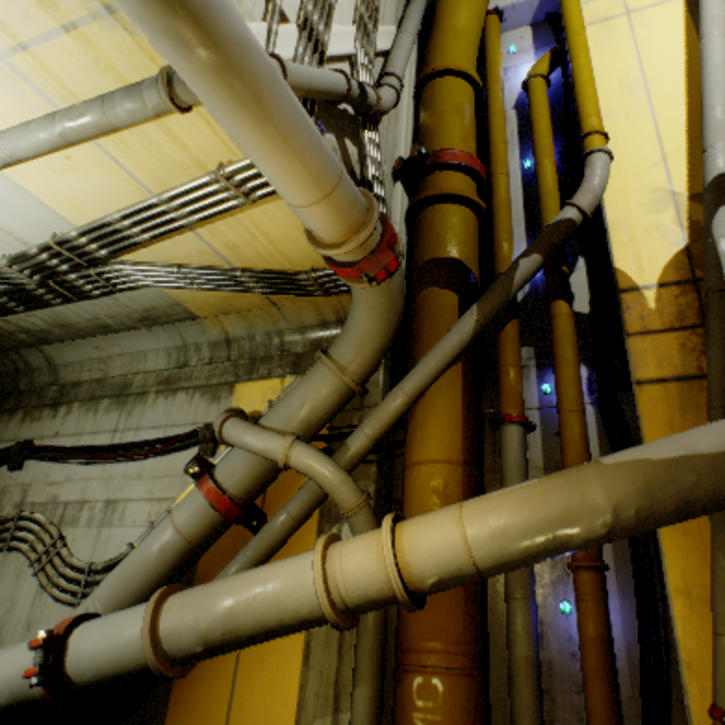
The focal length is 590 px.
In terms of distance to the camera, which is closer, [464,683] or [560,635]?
[464,683]

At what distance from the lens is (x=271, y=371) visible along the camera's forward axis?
6.95 metres

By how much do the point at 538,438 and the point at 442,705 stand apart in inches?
92.8

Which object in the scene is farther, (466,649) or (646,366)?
(646,366)

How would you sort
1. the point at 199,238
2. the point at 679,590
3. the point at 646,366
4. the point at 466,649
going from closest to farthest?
1. the point at 679,590
2. the point at 466,649
3. the point at 646,366
4. the point at 199,238

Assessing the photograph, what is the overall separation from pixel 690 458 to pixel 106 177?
488cm

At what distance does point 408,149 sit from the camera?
7381mm

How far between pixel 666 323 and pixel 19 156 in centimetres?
551

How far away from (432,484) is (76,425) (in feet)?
16.5

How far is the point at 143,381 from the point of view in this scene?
7786 millimetres

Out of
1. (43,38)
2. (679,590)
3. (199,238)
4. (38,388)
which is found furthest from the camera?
(38,388)

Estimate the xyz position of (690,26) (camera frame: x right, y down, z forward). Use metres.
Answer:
(3.90, -3.98, 6.39)

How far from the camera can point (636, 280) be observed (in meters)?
5.48

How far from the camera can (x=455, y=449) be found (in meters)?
5.41

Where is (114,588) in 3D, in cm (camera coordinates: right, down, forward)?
(-219, 196, 572)

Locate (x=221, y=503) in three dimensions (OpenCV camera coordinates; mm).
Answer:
(-1246, 1215, 5604)

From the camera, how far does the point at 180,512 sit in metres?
5.75

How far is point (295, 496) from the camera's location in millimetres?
5701

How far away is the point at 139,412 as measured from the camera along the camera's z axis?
7.57 metres

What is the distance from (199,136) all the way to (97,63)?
82 centimetres

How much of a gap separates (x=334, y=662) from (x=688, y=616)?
281 centimetres

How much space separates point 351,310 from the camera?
557cm

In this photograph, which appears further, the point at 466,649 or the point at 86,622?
the point at 86,622
